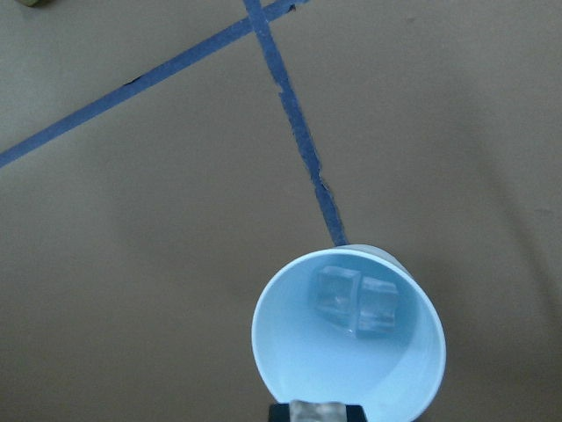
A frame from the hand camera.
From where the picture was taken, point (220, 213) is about 0.264 metres away.
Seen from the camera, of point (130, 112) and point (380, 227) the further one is point (130, 112).
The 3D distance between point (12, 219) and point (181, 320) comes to 0.160 metres.
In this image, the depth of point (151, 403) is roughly 0.289 metres.
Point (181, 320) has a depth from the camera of 0.278 metres.
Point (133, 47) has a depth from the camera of 0.274 metres.
